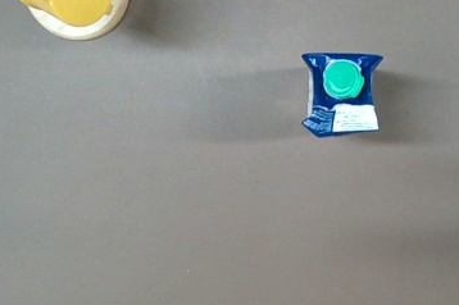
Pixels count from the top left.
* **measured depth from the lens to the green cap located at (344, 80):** 41.9 cm
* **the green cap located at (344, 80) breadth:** 3.3 cm
